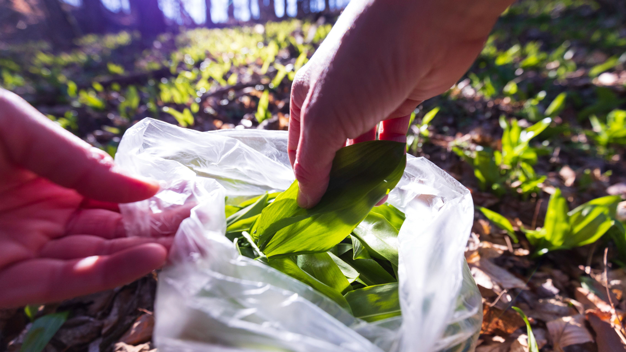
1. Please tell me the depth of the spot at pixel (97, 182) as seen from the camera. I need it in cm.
25.8 cm
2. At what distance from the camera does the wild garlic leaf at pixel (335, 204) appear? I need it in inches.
9.5 in
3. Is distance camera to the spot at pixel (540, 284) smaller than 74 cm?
Yes
